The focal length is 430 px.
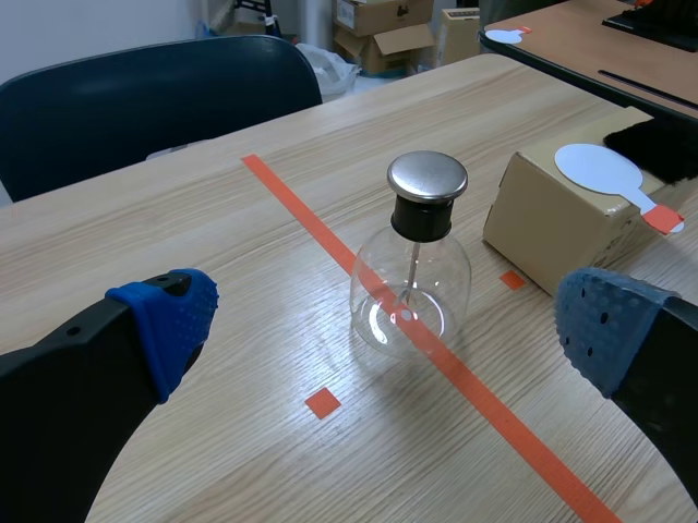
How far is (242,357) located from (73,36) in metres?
1.610

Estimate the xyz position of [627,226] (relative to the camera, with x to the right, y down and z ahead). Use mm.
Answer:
(230, -37, 355)

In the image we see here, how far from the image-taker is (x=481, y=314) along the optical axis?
376 mm

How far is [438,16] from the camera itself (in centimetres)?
229.7

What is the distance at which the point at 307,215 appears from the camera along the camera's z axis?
0.453 metres

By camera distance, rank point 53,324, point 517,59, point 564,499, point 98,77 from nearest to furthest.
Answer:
point 564,499
point 53,324
point 98,77
point 517,59

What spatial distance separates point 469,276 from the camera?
0.309 metres

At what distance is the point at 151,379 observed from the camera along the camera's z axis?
8.8 cm

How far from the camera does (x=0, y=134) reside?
0.491 metres

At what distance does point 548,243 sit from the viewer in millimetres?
368

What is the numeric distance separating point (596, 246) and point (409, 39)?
215.6 centimetres

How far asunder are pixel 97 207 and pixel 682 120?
1.892 ft

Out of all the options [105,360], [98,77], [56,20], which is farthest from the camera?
[56,20]

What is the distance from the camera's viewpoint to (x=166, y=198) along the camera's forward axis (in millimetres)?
464

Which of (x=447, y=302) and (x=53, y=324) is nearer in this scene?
(x=447, y=302)

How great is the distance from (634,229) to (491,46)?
0.575m

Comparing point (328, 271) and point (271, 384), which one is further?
point (328, 271)

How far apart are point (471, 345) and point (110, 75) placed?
53.6 centimetres

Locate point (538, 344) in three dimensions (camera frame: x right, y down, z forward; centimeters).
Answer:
(15.5, 6.2, 35.6)

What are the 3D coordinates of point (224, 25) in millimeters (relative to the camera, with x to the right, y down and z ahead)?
(-636, -1215, 2105)

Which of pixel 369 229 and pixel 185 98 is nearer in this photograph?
pixel 369 229

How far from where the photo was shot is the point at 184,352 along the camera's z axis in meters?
0.096

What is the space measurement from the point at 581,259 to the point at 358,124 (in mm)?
344
